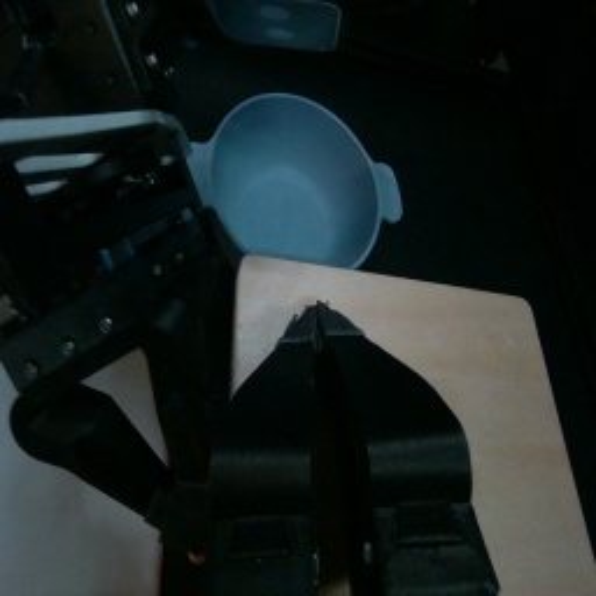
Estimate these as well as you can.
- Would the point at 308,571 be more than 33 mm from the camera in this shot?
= Yes.
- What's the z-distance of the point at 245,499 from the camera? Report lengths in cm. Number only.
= 7.0
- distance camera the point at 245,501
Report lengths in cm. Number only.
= 7.0
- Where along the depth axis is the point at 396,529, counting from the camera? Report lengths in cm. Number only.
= 6.9
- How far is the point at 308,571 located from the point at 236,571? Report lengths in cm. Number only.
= 1.3
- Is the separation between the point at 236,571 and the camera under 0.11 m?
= Yes.
